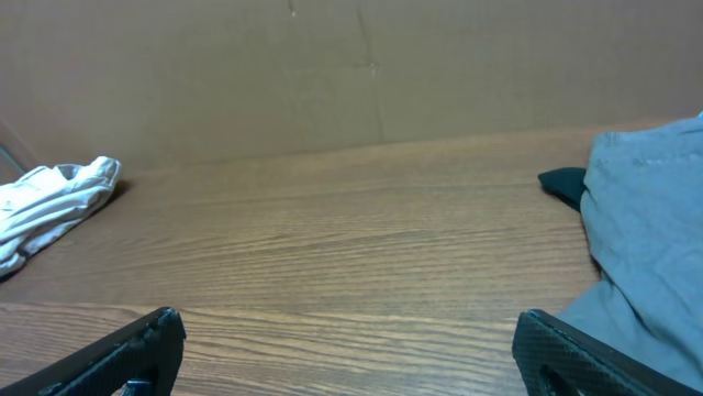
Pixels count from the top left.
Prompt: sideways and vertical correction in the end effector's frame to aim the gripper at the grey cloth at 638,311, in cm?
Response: right 20 cm, down 10 cm

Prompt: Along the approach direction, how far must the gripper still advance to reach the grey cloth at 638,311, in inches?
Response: 5 in

